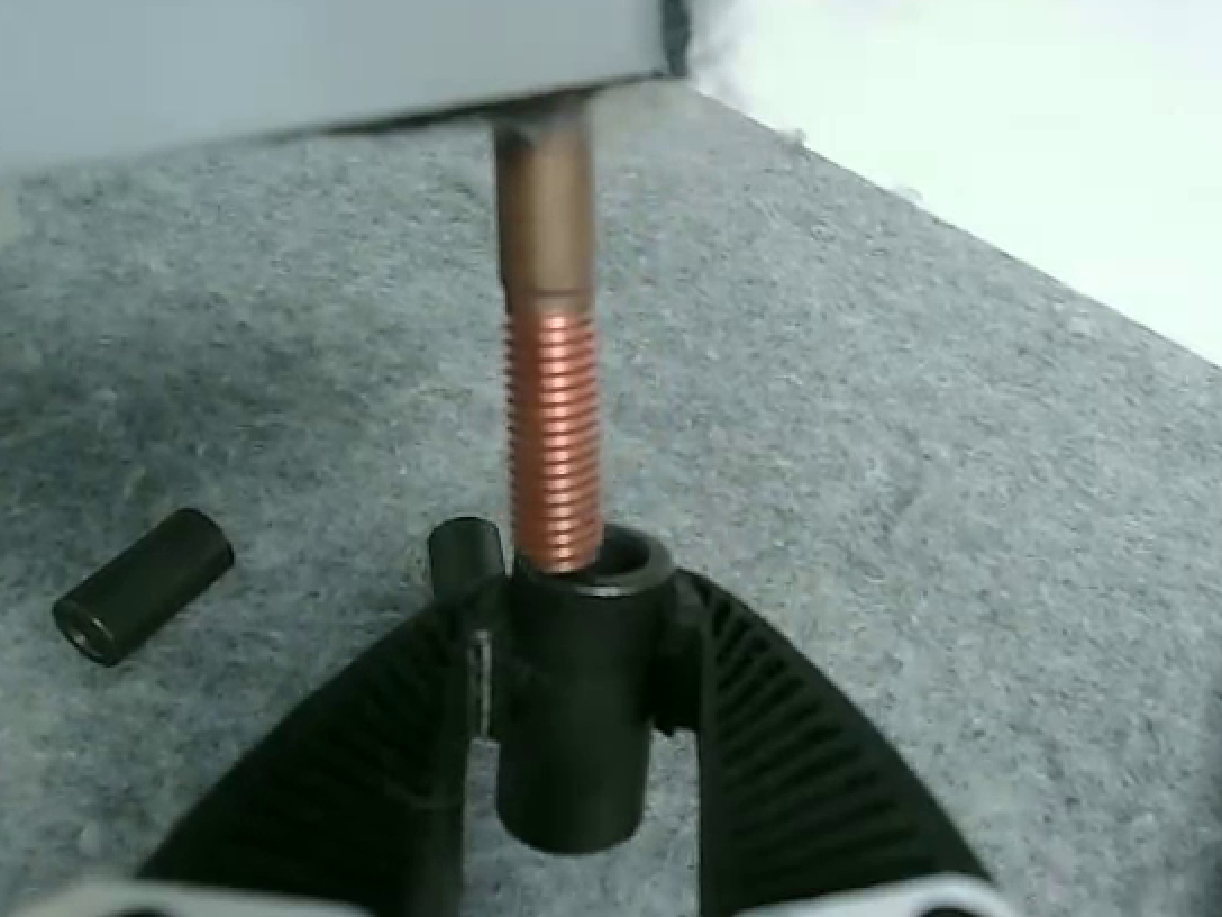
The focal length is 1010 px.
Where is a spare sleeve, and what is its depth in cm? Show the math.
Position in the image: (142, 585)
Edge pixels: (121, 554), (170, 619)
Span in pixels = √((170 − 121)² + (619 − 554)²) = 81 px
True span ≈ 1.7 cm
Depth = focal length × true span / span in pixels = 1010 × 1.7 / 81 = 21.2 cm
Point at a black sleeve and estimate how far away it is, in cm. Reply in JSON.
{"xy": [576, 706], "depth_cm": 11.7}
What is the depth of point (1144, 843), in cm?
23.6
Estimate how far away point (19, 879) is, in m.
0.179
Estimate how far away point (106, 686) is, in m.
0.209
